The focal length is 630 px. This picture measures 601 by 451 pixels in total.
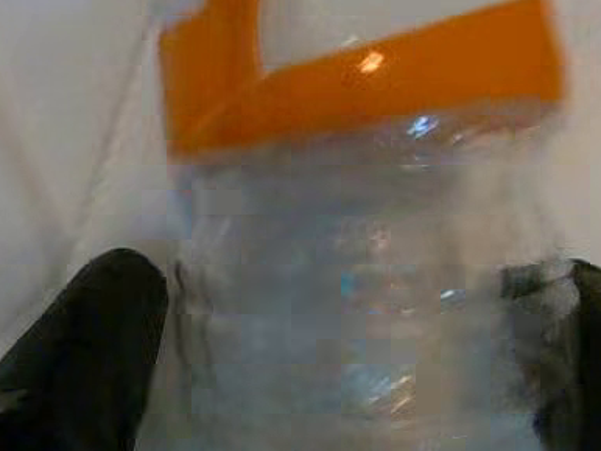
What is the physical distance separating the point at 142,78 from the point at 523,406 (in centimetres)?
7.3

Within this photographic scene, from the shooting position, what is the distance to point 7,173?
0.10 metres

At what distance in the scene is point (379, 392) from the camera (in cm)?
7.6

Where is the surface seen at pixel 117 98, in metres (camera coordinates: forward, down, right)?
(0.101, -0.020, -0.029)

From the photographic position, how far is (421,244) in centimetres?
7.7

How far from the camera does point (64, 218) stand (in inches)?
3.97

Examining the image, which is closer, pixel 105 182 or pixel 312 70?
pixel 312 70

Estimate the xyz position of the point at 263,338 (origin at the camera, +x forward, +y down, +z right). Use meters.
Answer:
(0.082, 0.015, -0.005)

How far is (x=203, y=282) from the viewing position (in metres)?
0.09

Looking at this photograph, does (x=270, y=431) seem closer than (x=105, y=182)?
Yes

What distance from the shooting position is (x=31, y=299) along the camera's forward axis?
0.10m

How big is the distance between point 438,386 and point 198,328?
3.5 centimetres

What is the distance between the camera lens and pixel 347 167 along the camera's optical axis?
7.5 cm

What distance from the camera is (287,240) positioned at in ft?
0.26

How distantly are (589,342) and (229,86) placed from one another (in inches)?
2.23

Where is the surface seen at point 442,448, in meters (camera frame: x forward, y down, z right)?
(0.075, 0.026, 0.017)

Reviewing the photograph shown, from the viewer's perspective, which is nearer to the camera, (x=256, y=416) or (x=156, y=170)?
(x=256, y=416)

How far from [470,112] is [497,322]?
26 millimetres

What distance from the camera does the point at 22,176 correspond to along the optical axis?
0.10 metres
